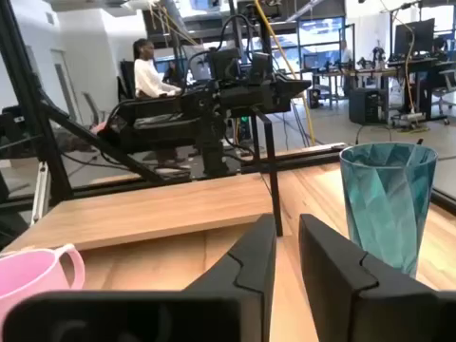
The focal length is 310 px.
> are my fingertips right of the lilac mug at column 24, row 275? Answer yes or no.
Yes.
> gripper needs to line up with the handle at column 68, row 248 — move left or right?
Left.
> If the camera-carrying gripper advances 400 mm, do the fingertips stop short of the point even with the lilac mug at column 24, row 275? Answer yes or no.
No.
